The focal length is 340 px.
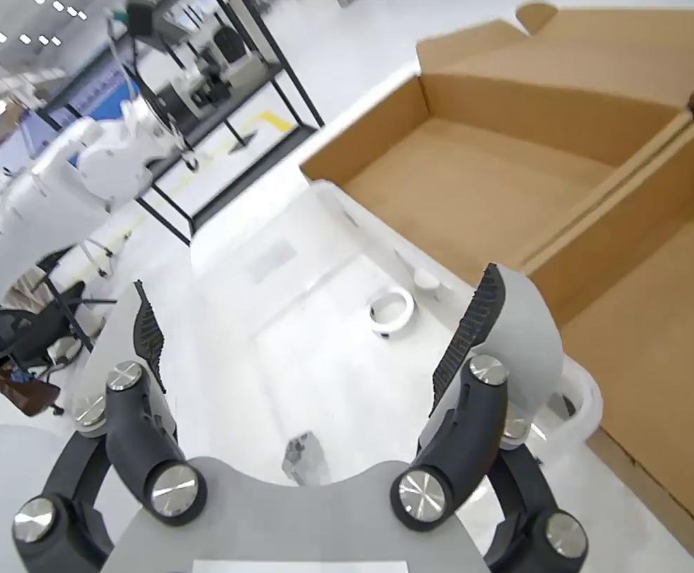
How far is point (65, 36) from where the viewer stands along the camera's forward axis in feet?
12.68

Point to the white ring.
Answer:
(391,309)

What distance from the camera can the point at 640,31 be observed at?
0.38 metres

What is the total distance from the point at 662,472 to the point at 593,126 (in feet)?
0.93

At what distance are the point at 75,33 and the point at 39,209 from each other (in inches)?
233.01

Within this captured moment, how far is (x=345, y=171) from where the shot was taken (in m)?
0.49

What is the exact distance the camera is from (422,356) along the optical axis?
295mm

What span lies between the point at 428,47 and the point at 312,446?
53.3cm

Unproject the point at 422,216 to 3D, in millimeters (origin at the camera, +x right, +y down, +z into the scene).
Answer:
(82, -78, 389)

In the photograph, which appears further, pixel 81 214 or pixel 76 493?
pixel 81 214

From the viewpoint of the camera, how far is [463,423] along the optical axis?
75mm

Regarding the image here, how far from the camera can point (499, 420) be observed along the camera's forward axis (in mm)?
77

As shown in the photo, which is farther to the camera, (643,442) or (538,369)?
(643,442)

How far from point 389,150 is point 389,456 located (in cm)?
40.5

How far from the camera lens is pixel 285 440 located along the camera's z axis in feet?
1.02

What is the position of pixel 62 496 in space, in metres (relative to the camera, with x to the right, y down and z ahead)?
(-0.060, 0.045, 0.066)

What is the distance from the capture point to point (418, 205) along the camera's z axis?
40.3 cm

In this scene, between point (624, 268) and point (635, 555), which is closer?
point (635, 555)
